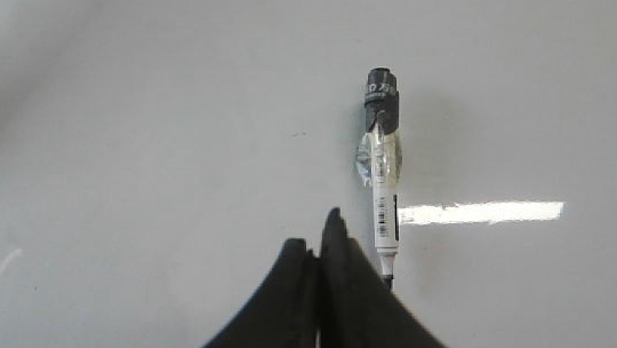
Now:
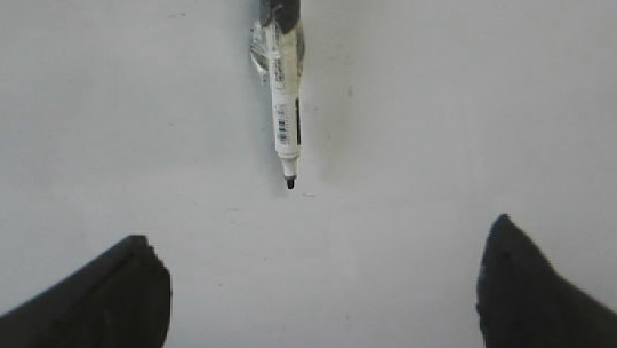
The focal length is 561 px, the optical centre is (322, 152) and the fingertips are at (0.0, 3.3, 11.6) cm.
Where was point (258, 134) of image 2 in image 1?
[359, 240]
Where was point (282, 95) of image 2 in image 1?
[382, 188]
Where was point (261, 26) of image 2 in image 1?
[366, 133]
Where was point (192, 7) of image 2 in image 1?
[311, 128]
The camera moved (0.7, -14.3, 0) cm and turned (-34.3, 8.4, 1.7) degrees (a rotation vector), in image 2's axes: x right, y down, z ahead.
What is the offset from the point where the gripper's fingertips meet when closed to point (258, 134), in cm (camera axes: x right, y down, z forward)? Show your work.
In image 1: (359, 240)
Lens distortion: small
With the camera's turn undone = (359, 240) rotated by (34.3, -8.4, -1.7) degrees = (271, -115)
Parallax in y = -115 - 134 = -249 px
Pixels from centre = -115 - 152 = -267 px
Depth = (focal length * move down - pixels from centre * move ahead) / parallax = (561 * (-14.3) - (-267) * 0) / (-249) = (-8022.3 - 0) / (-249) = -8022.3 / (-249) = 32.2 cm
Right of the camera = (x - centre x) * depth / focal length = (258 - 322) * 32.2 / 561 = -3.7 cm
Down from the camera = (y - centre y) * depth / focal length = (134 - 152) * 32.2 / 561 = -1.0 cm
Offset = (right, down, depth) - fingertips = (-3.7, -1.0, 32.2) - (0.0, 3.3, 11.6) = (-3.7, -4.3, 20.6) cm
If I closed now, would that point be between the fingertips? no
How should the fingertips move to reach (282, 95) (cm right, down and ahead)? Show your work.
In image 1: (382, 188)
Lens distortion: small
With the camera's turn undone = (382, 188) rotated by (34.3, -8.4, -1.7) degrees = (295, -181)
Parallax in y = -181 - 95 = -276 px
Pixels from centre = -181 - 152 = -333 px
Depth = (focal length * move down - pixels from centre * move ahead) / parallax = (561 * (-14.3) - (-333) * 0) / (-276) = (-8022.3 - 0) / (-276) = -8022.3 / (-276) = 29.1 cm
Right of the camera = (x - centre x) * depth / focal length = (282 - 322) * 29.1 / 561 = -2.1 cm
Down from the camera = (y - centre y) * depth / focal length = (95 - 152) * 29.1 / 561 = -3.0 cm
Offset = (right, down, depth) - fingertips = (-2.1, -3.0, 29.1) - (0.0, 3.3, 11.6) = (-2.1, -6.3, 17.5) cm
If I closed now, would that point be between the fingertips? no
